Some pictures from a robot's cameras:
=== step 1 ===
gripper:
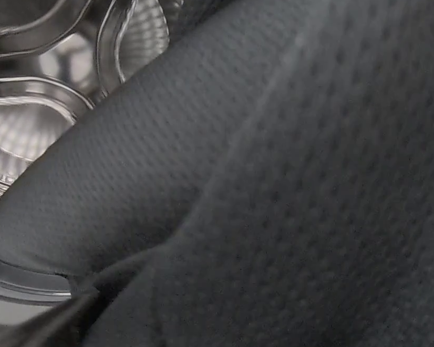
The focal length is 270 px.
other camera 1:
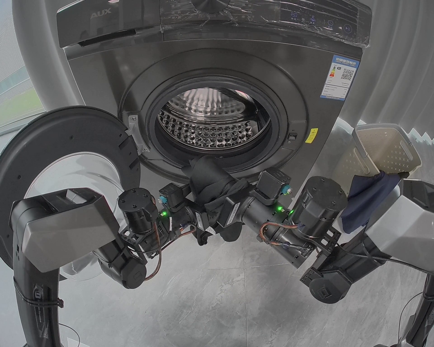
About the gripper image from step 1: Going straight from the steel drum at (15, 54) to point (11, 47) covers 0.013 metres.
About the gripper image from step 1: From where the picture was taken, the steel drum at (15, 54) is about 0.305 metres away.
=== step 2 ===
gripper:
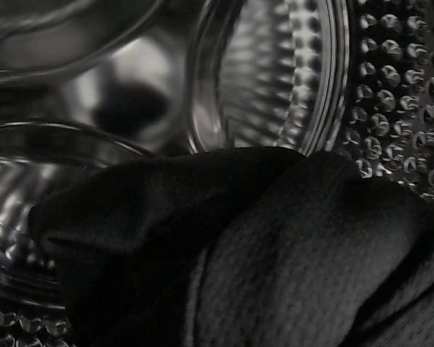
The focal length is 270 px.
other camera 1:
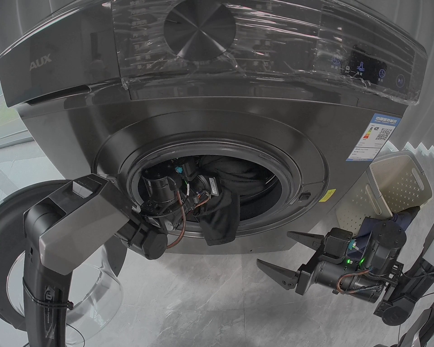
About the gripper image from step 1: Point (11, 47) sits 0.298 metres from the camera.
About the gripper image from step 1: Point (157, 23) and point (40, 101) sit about 0.238 metres from each other.
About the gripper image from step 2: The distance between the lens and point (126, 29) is 0.167 metres.
